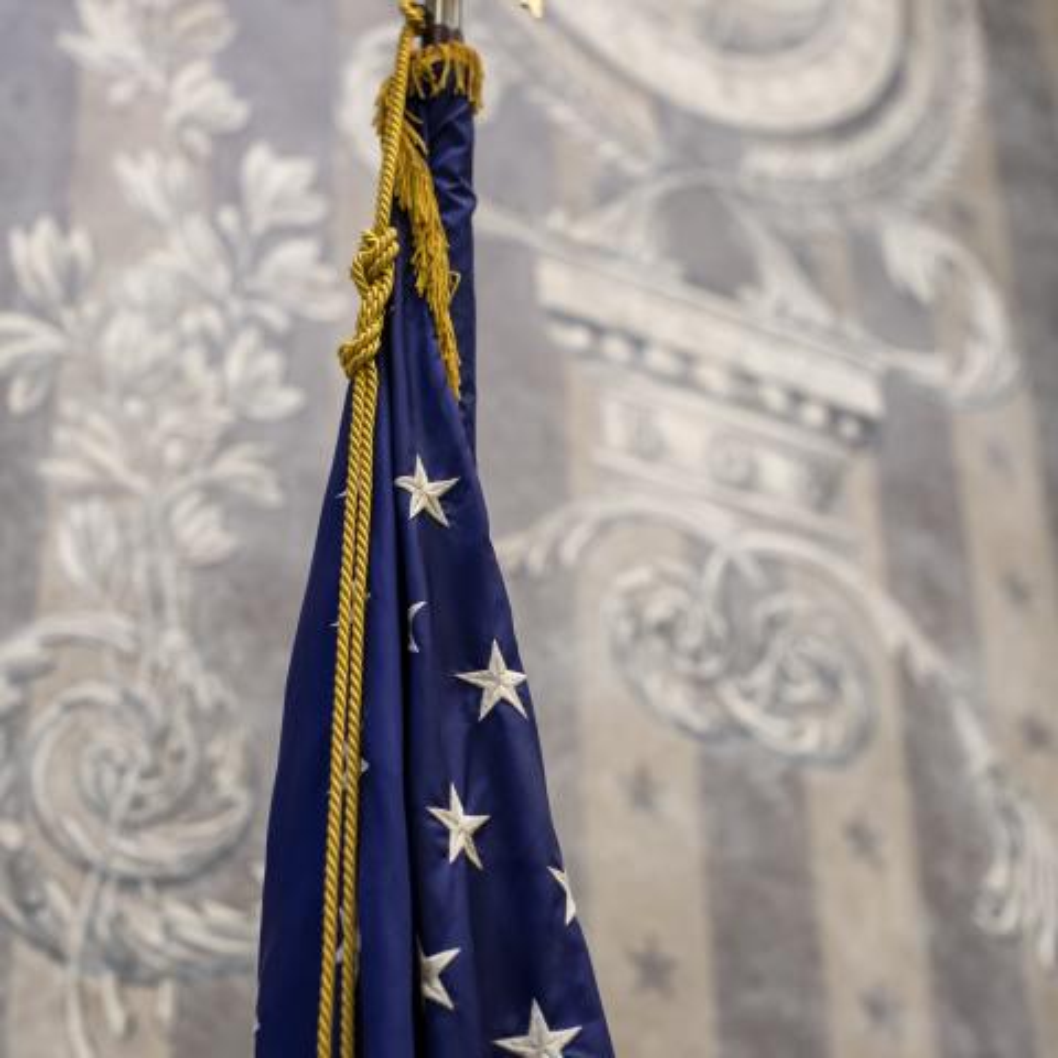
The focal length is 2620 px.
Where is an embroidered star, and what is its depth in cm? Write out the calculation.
Position in the image: (461, 829)
Edges: (452, 785), (479, 869)
Size in pixels = √((479 - 452)² + (869 - 785)²) = 88 px
True size ≈ 5.9 cm
Depth = focal length × true size / size in pixels = 2620 × 5.9 / 88 = 175.7 cm
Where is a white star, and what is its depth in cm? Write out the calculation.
Position in the image: (497, 684)
Edges: (492, 642), (525, 717)
Size in pixels = √((525 - 492)² + (717 - 642)²) = 82 px
True size ≈ 5.7 cm
Depth = focal length × true size / size in pixels = 2620 × 5.7 / 82 = 182.1 cm
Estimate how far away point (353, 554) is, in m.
1.821
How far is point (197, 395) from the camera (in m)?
2.305
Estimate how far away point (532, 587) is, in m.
2.417
